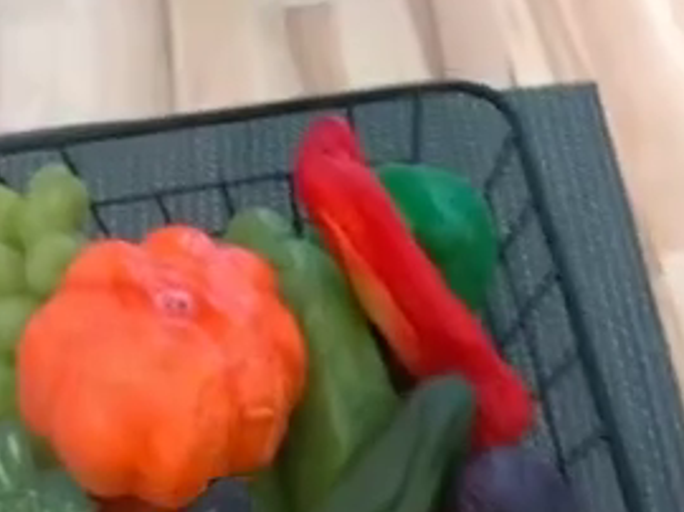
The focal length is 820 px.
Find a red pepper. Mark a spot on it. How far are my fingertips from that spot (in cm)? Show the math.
Where the fingertips would meet: at (516, 509), depth ~ 10.9 cm
Red pepper: at (431, 330), depth ~ 26.6 cm
Ahead = object depth - fingertip depth = 26.6 - 10.9 = 15.7 cm
Right of the fingertips ~ -1.2 cm
Down from the fingertips ~ -3.1 cm
Total distance = sqrt(ahead**2 + right**2 + down**2) = sqrt(15.7**2 + (-1.2)**2 + (-3.1)**2) = 16.0 cm
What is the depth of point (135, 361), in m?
0.209
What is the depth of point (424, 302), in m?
0.263
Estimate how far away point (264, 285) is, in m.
0.240
